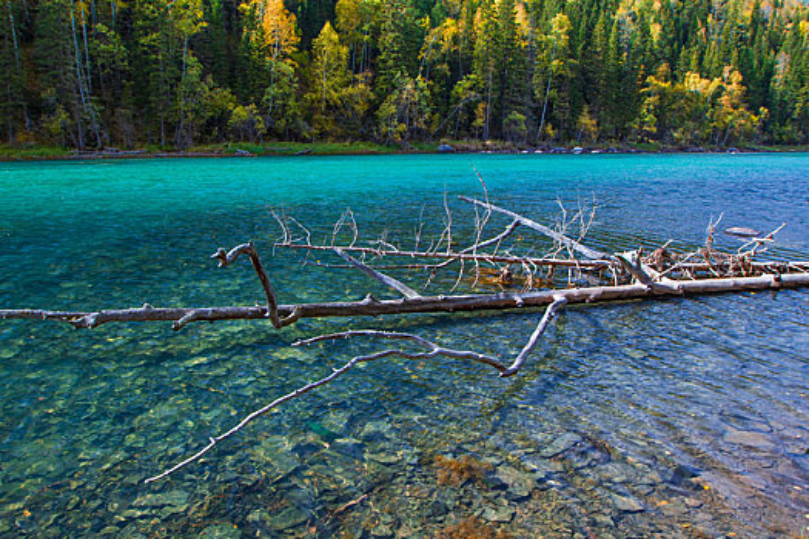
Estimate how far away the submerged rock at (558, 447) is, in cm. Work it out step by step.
Edges: (542, 457), (577, 434)
Actual size ~ 37.5 cm
Apparent size = sqrt((577 - 542)**2 + (457 - 434)**2) = 42 px
Focal length ~ 490 px
Depth = focal length * actual size / apparent size = 490 * 37.5 / 42 = 437.5 cm
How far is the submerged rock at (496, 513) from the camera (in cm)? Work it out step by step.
Edges: (481, 514), (514, 514)
Actual size ~ 24.1 cm
Apparent size = 514 - 481 = 33 px
Depth = focal length * actual size / apparent size = 490 * 24.1 / 33 = 357.8 cm
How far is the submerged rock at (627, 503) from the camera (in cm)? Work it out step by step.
Edges: (611, 501), (644, 508)
Actual size ~ 25.4 cm
Apparent size = sqrt((644 - 611)**2 + (508 - 501)**2) = 34 px
Depth = focal length * actual size / apparent size = 490 * 25.4 / 34 = 366.1 cm
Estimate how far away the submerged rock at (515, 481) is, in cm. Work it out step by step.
Edges: (495, 475), (532, 490)
Actual size ~ 32.7 cm
Apparent size = sqrt((532 - 495)**2 + (490 - 475)**2) = 40 px
Depth = focal length * actual size / apparent size = 490 * 32.7 / 40 = 400.6 cm
